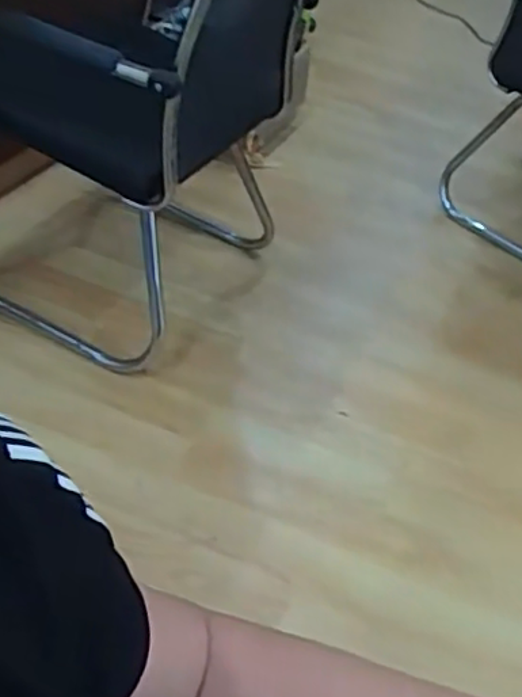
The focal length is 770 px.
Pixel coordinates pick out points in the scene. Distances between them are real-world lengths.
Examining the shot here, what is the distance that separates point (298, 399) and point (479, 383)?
16.17 inches

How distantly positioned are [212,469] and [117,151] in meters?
0.57

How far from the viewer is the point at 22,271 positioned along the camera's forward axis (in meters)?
1.70

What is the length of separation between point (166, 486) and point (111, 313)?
1.507 ft

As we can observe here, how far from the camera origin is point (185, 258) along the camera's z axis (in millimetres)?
1851

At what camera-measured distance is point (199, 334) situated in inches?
64.14

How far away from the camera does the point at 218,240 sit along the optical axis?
186.5 centimetres

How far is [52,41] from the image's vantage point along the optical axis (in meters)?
1.14

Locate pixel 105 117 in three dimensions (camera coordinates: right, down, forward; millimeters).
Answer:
(-233, -346, 1163)

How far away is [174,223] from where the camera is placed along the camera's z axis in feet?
6.15

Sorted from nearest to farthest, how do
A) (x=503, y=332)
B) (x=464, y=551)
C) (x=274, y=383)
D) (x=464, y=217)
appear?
(x=464, y=551), (x=274, y=383), (x=503, y=332), (x=464, y=217)

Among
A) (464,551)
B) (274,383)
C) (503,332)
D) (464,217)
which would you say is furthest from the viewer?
(464,217)

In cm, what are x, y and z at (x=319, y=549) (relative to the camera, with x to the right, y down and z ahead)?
(10.0, 34.1, 132.5)

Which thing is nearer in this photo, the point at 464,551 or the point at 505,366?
the point at 464,551

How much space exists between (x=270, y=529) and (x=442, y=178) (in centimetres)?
123.7

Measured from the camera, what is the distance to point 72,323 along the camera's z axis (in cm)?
165.3

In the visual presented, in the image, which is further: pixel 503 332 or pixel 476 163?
pixel 476 163

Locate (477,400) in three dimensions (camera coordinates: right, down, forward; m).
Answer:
(0.462, 0.111, 1.625)

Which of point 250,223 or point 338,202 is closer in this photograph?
point 250,223

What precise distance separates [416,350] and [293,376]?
0.30 metres

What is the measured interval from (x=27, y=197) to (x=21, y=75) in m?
0.74

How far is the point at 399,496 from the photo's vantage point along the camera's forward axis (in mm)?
1389

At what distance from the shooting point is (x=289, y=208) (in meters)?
2.08
